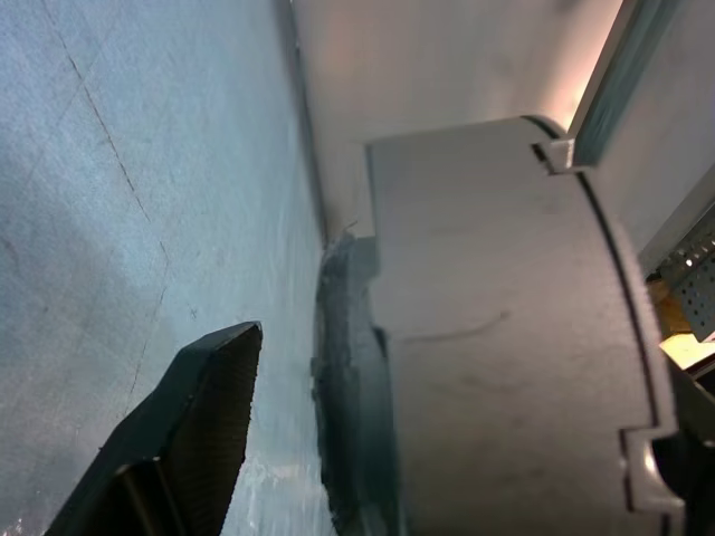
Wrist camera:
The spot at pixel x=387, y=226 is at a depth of 7 cm.
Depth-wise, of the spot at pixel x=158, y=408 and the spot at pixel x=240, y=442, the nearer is the spot at pixel x=158, y=408.
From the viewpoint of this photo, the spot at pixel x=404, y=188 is 7 cm away.
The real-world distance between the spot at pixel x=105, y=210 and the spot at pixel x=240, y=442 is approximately 10 cm.
